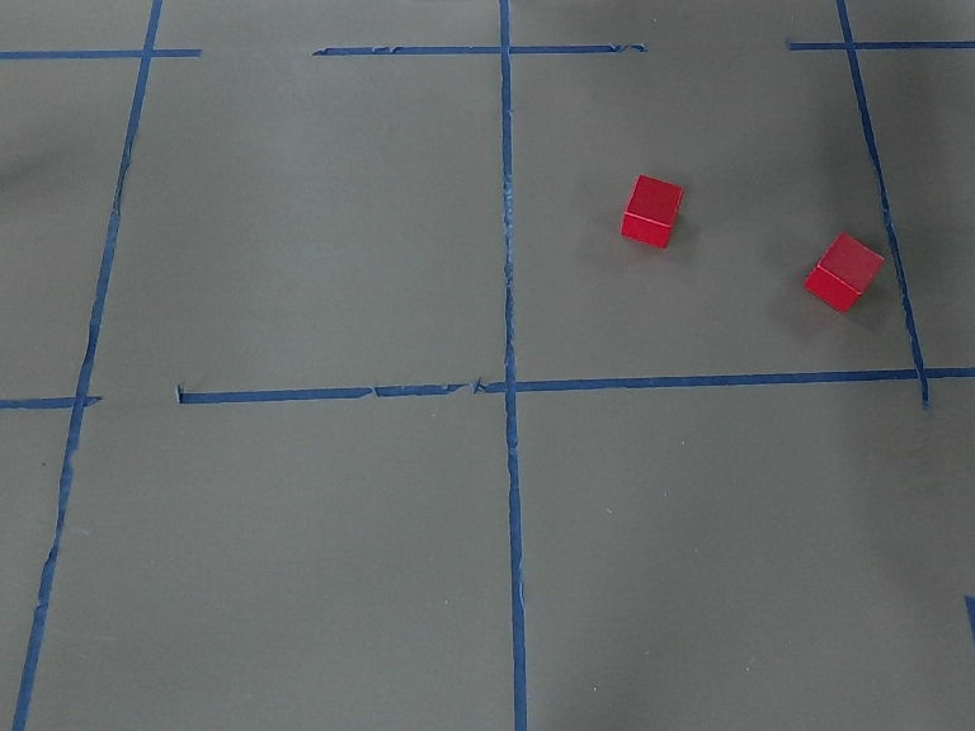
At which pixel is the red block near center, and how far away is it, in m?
(651, 212), 0.862 m
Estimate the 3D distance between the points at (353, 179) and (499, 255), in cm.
17.9
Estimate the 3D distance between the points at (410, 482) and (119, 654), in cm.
27.0
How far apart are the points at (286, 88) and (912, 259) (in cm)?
69.8
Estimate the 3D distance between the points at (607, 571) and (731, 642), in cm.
12.1
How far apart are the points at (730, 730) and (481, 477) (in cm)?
29.7
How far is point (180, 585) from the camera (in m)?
0.753
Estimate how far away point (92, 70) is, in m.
0.963
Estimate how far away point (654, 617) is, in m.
0.756
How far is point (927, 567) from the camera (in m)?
0.782
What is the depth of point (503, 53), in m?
0.996
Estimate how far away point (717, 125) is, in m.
0.969
